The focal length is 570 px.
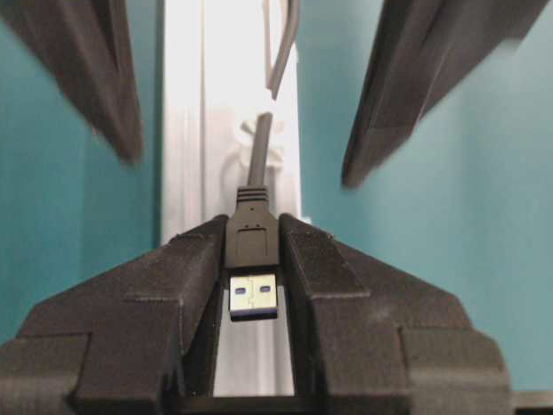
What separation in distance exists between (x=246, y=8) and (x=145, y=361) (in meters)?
0.227

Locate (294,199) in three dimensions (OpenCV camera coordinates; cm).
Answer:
(0.8, -0.4, 25.7)

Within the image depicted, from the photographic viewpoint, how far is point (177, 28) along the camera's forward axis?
0.898 feet

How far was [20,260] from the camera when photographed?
26.3cm

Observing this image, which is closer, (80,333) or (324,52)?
(80,333)

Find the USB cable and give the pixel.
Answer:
(251, 242)

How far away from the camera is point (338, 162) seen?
0.270m

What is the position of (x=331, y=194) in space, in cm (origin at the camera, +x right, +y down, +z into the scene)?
(2.6, -0.6, 26.7)

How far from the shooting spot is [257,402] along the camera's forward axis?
0.077 metres

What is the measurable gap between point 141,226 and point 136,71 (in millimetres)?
78

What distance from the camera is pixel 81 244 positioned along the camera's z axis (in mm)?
264

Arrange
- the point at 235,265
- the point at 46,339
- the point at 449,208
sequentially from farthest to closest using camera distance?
the point at 449,208 → the point at 235,265 → the point at 46,339

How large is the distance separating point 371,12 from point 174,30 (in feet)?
0.326

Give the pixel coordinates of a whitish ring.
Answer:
(272, 156)

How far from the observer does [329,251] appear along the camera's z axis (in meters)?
0.116

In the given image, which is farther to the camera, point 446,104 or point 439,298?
point 446,104

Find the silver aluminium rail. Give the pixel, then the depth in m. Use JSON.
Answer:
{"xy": [183, 126], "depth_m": 0.264}

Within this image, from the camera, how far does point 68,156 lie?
0.897ft

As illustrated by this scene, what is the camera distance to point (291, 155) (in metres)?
0.261

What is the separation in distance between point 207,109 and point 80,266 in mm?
94
